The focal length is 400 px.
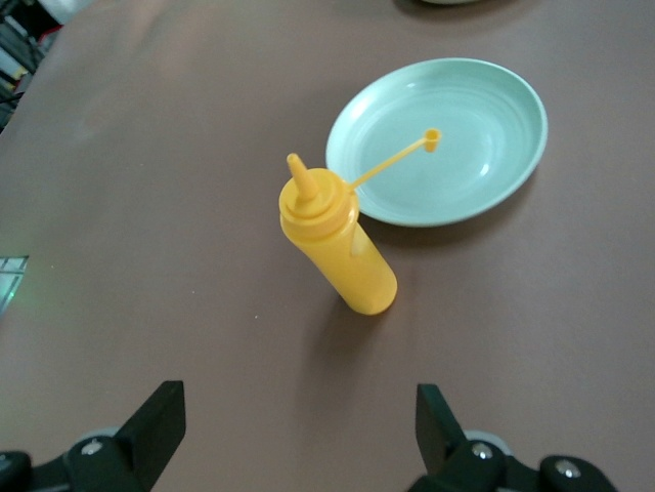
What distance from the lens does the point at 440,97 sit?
0.40 meters

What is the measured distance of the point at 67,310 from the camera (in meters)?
0.45

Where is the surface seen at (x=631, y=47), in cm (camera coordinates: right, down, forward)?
(28.3, -18.7, 36.9)

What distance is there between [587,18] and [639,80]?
0.10 metres

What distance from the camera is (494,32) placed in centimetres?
43.7

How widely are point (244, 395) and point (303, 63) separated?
1.372 feet

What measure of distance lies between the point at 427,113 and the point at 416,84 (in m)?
0.04

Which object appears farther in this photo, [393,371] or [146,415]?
[393,371]

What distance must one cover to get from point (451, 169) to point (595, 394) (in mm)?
207

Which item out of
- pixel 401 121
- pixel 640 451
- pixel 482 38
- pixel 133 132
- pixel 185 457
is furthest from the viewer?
pixel 133 132

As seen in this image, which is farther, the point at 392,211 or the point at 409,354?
the point at 392,211

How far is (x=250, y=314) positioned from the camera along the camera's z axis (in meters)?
0.37

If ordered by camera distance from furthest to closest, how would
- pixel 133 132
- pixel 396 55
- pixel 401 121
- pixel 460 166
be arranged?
pixel 133 132 > pixel 396 55 > pixel 401 121 > pixel 460 166

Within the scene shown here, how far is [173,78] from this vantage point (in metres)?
0.62

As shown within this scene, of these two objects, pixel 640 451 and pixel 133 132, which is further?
pixel 133 132

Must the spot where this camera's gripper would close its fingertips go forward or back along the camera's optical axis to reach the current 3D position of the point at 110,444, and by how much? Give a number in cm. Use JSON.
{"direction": "back", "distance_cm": 5.5}

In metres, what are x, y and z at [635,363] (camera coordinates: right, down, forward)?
(0.198, 0.075, 0.254)

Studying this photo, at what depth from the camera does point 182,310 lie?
1.299 feet

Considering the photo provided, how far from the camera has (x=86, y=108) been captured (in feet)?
2.17

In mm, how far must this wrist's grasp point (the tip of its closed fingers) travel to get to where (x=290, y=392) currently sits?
167

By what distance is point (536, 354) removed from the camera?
0.28 m

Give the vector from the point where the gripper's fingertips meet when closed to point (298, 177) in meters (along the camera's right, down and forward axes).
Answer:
(-0.005, -0.095, 0.037)

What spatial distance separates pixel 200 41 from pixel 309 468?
64.5 cm

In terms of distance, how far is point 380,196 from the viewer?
37.1cm

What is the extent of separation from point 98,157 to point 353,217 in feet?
1.72

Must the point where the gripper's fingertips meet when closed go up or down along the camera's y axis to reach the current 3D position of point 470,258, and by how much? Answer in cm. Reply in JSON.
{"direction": "up", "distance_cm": 5.1}

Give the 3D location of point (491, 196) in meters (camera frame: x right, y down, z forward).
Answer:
(0.132, -0.042, 0.323)
